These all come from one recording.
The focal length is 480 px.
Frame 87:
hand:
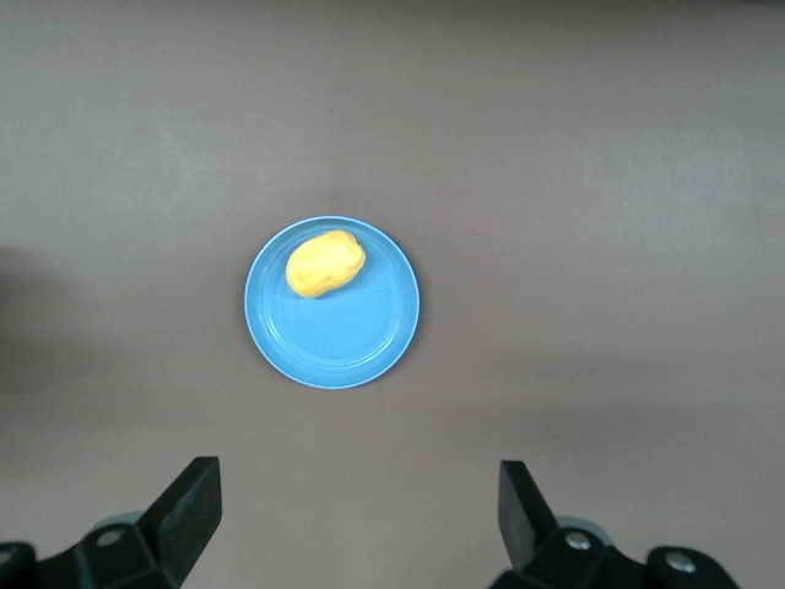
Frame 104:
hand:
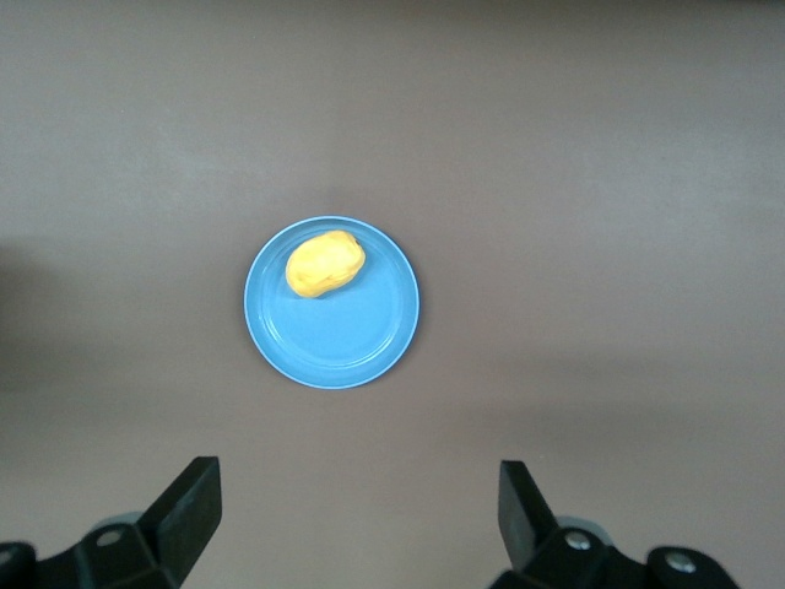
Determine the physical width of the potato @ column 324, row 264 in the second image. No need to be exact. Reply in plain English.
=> roughly 0.06 m
